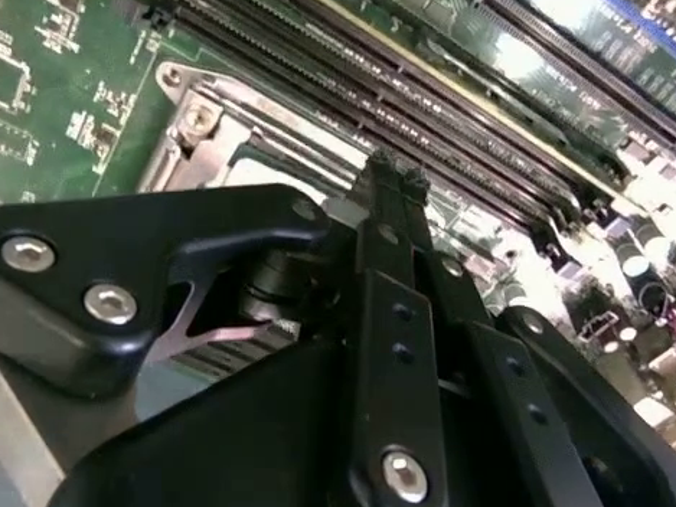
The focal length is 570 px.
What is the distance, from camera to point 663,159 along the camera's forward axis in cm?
17.2

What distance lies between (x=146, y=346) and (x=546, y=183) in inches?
5.72

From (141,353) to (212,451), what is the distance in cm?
1.6

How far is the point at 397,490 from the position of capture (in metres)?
0.061

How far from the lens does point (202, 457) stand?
6.2 centimetres

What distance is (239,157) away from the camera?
0.174 m

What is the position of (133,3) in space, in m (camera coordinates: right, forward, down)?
(-0.049, 0.136, -0.060)

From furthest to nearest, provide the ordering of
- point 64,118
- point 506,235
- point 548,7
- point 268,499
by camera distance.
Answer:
point 506,235, point 64,118, point 548,7, point 268,499

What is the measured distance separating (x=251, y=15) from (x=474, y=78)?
6.2 cm

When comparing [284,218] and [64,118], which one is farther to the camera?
[64,118]

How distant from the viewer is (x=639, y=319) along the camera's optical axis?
213 mm

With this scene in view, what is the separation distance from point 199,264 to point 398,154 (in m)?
0.097

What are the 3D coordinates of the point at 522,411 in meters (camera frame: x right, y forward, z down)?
(0.026, 0.081, 0.022)

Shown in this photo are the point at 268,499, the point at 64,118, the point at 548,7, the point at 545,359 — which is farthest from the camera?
the point at 64,118

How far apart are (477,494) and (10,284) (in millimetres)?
63

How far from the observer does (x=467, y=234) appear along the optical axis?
0.196 metres

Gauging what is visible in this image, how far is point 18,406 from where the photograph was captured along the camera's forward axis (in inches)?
2.66

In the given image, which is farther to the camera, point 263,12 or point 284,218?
point 263,12

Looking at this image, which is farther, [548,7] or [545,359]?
[548,7]

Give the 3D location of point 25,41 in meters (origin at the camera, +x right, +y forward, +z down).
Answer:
(-0.090, 0.161, -0.061)

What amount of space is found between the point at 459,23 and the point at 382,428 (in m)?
0.123

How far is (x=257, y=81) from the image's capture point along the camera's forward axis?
166 mm

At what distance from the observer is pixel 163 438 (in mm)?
62
